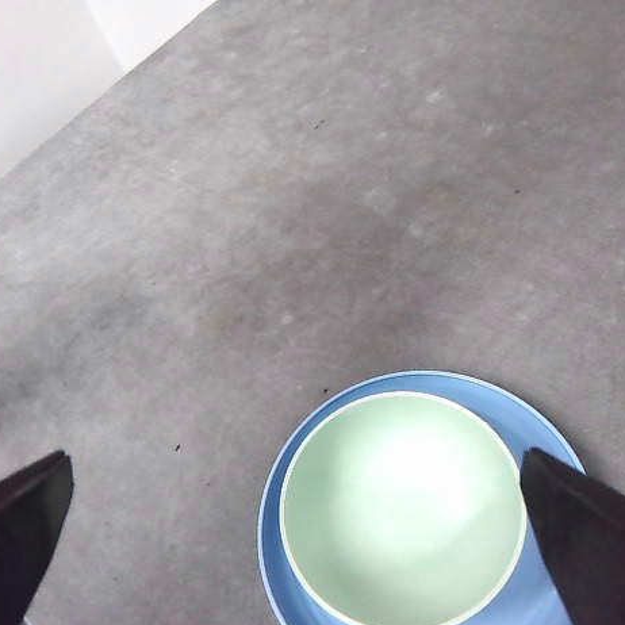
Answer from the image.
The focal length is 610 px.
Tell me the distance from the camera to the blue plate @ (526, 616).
approximately 33.9 centimetres

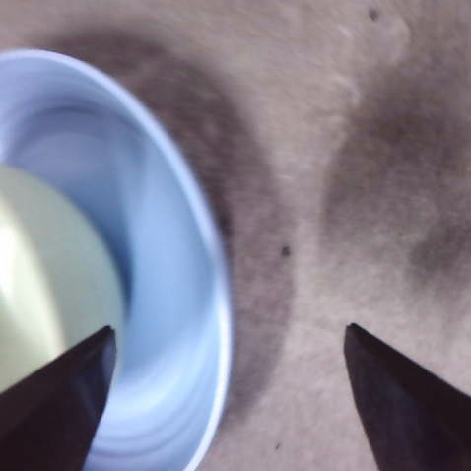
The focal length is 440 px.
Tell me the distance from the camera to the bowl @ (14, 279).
approximately 22.6 centimetres

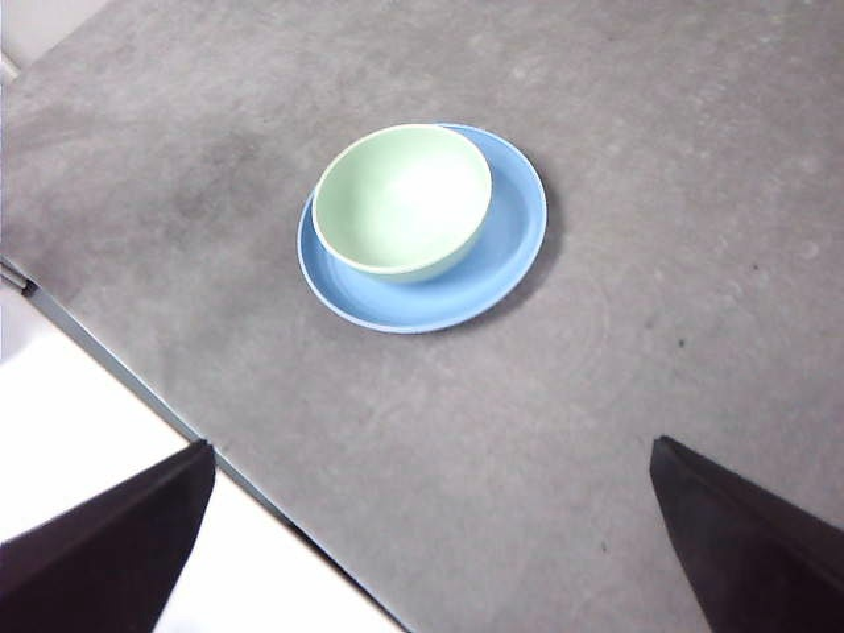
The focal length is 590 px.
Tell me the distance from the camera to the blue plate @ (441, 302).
approximately 45.0 centimetres

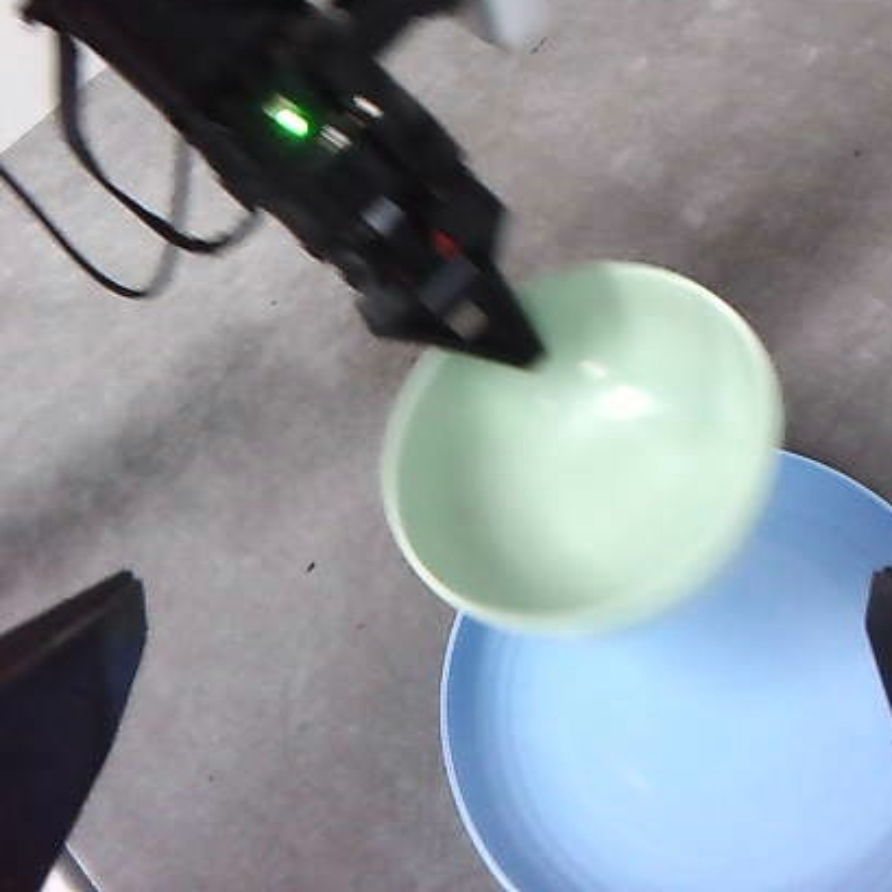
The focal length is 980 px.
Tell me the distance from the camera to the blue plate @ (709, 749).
approximately 36.7 centimetres

